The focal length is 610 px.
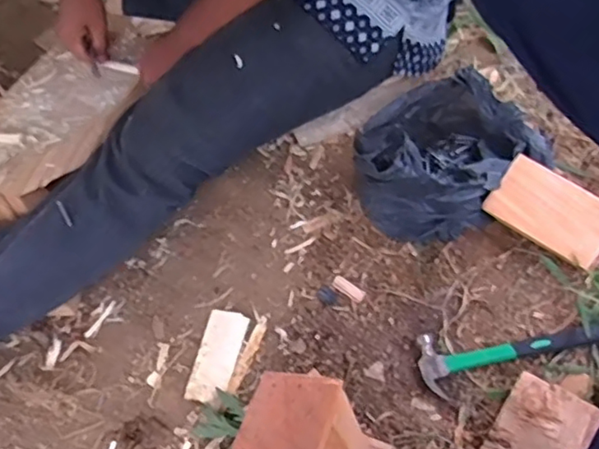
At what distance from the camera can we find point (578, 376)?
0.740m

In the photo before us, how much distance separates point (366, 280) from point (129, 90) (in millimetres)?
478

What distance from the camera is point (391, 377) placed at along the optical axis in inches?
31.91

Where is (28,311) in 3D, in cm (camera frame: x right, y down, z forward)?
(-35.0, 11.2, 80.6)

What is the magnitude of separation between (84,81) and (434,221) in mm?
603

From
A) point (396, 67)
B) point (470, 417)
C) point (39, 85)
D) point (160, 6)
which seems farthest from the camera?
point (160, 6)

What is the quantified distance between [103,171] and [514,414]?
1.908 feet

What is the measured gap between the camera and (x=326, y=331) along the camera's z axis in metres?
0.841

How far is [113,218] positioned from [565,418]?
602 mm

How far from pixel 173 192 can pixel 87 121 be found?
0.251 meters

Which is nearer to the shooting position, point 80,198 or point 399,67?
point 80,198

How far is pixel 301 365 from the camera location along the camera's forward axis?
831mm

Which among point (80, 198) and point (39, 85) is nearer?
point (80, 198)

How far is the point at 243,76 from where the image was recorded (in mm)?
783

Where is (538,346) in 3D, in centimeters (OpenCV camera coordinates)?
(30.4, 15.6, 75.7)

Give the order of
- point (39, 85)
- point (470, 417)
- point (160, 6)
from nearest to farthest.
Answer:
point (470, 417), point (39, 85), point (160, 6)

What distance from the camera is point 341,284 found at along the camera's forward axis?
33.88 inches

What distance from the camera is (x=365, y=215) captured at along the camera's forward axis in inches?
35.49

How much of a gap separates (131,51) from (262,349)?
560 millimetres

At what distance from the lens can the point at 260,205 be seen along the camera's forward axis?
3.195ft

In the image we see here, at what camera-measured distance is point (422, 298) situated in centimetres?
83.8

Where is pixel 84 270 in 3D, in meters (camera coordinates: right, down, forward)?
(-0.282, 0.060, 0.816)

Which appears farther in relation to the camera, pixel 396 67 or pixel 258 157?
pixel 258 157
